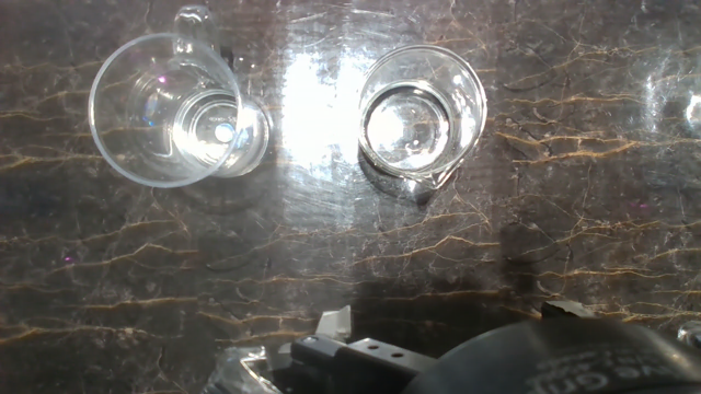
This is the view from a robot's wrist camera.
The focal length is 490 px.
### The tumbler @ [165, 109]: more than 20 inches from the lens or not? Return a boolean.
False

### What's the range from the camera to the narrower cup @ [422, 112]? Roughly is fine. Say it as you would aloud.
Sixteen inches

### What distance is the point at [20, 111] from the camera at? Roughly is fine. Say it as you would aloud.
Seventeen inches

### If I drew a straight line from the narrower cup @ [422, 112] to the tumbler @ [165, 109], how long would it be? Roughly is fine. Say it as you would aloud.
Eight inches

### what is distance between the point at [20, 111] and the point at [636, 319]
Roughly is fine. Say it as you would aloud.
Twenty-two inches

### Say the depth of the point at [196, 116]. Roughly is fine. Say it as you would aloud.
Sixteen inches

